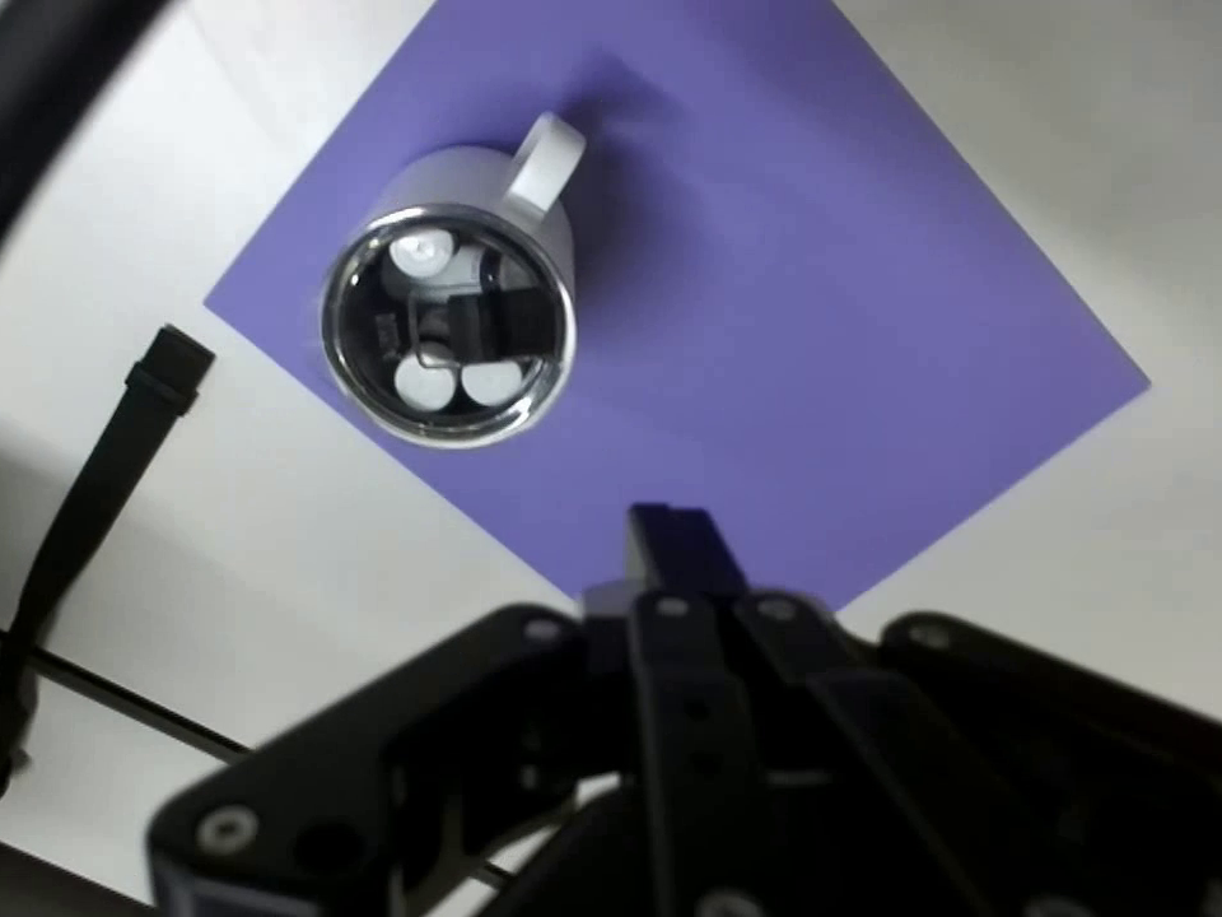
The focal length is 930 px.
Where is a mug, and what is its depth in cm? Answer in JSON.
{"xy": [452, 271], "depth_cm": 31.1}
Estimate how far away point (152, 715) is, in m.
0.542
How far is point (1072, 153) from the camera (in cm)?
36.2
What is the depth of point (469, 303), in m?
0.307
